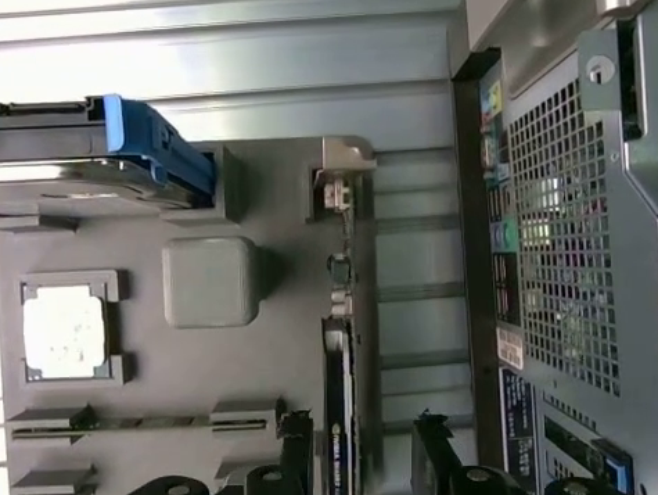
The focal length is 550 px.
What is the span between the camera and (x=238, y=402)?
1.009ft

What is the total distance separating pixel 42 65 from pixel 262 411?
235 millimetres

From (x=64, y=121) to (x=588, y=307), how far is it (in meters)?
0.185

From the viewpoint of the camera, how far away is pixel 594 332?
19.4cm

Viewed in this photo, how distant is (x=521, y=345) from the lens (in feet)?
0.872

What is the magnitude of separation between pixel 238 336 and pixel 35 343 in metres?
0.111

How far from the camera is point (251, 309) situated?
0.177 meters

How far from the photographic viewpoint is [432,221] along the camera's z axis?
1.038 ft

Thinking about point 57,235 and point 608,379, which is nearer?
point 608,379

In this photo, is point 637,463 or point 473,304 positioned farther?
point 473,304

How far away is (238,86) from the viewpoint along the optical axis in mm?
319

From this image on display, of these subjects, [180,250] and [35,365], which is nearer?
[180,250]

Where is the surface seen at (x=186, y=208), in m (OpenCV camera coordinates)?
(-0.071, -0.019, 0.274)

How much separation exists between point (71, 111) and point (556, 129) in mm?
173

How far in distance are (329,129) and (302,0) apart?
0.075m

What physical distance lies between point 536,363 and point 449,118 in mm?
147

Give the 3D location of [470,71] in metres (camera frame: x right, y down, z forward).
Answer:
(0.074, -0.092, 0.288)

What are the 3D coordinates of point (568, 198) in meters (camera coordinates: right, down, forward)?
(0.091, -0.018, 0.207)

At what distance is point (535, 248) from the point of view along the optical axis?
243 millimetres

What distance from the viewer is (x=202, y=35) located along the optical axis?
319 mm

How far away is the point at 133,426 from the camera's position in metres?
0.300
